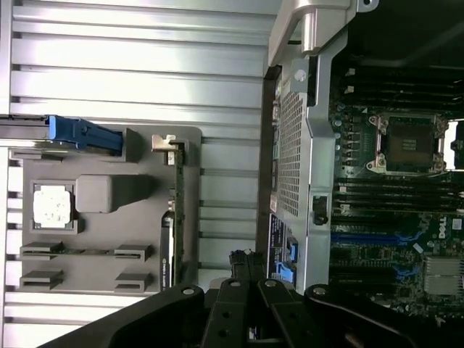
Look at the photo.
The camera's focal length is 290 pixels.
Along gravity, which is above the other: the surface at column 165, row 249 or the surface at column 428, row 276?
The one that's higher is the surface at column 165, row 249.
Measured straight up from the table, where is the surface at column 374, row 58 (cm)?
Relative to the table, the height of the surface at column 374, row 58 is 3.0 cm.
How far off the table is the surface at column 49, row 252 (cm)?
The surface at column 49, row 252 is 3.2 cm above the table.
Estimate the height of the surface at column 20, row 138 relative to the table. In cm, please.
Relative to the table, the height of the surface at column 20, row 138 is 15.4 cm.
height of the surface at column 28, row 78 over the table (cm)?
Measured up from the table, the surface at column 28, row 78 is at 0.0 cm.
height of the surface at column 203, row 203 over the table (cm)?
Measured up from the table, the surface at column 203, row 203 is at 0.0 cm.
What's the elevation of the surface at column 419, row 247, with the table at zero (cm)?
Relative to the table, the height of the surface at column 419, row 247 is 1.8 cm.
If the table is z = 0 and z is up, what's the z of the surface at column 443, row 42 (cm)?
Relative to the table, the height of the surface at column 443, row 42 is 8.1 cm.
